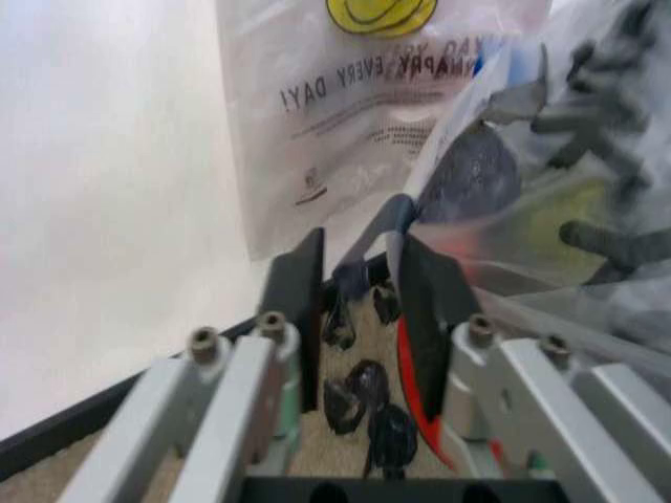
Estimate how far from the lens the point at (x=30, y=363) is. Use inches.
About 14.5 in
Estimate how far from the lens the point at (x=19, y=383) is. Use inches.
About 14.7 in
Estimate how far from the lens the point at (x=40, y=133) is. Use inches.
About 10.8 in
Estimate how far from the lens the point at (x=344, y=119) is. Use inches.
About 13.8 in
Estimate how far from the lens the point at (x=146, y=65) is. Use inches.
About 11.3 in
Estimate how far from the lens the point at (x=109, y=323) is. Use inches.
About 15.4 in
